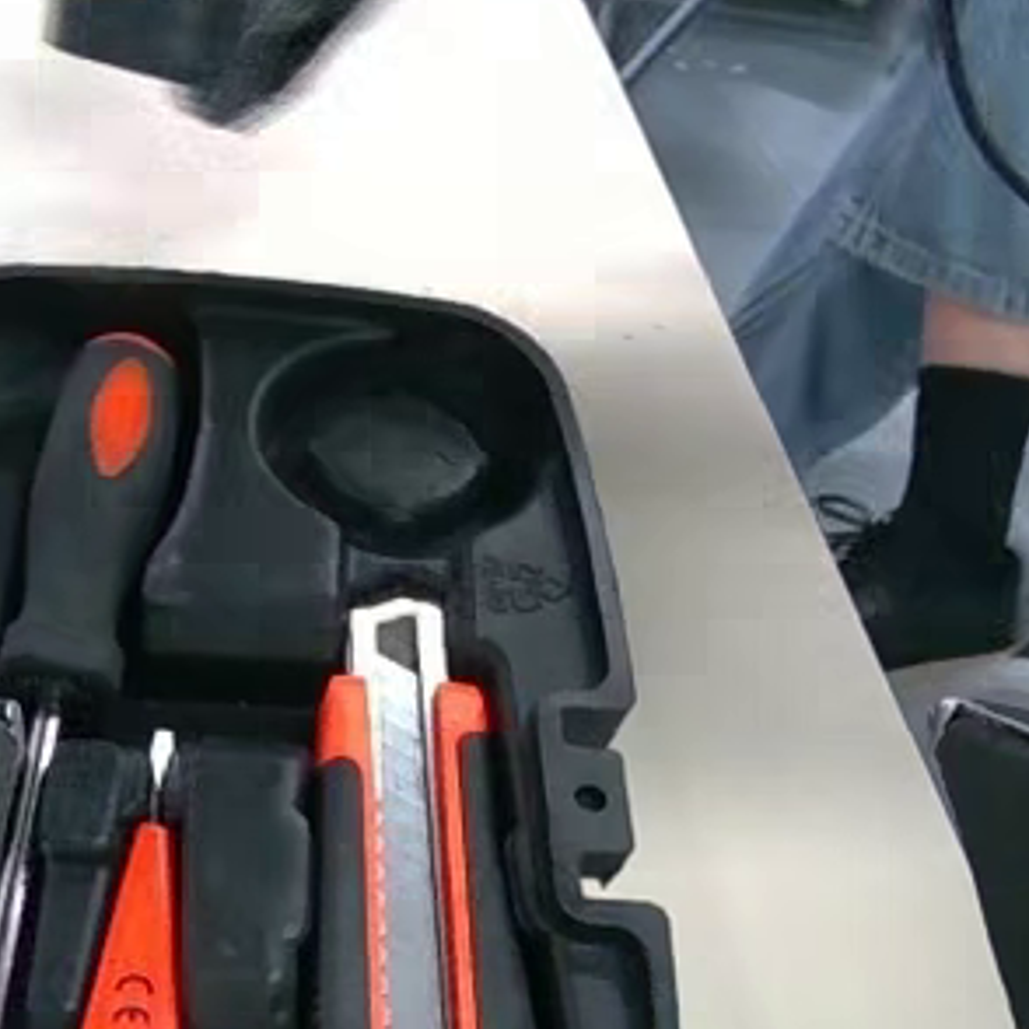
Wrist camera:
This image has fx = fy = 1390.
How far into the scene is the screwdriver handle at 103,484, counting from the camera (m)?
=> 0.242 m
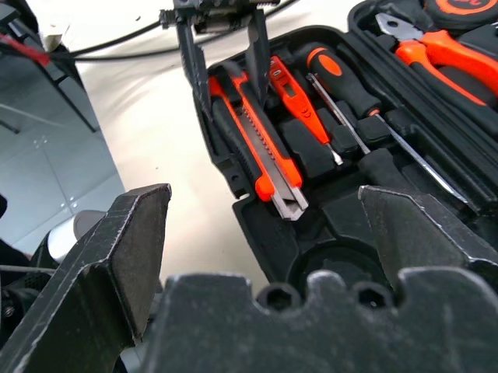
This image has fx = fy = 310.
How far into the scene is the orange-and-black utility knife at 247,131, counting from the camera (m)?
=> 0.213 m
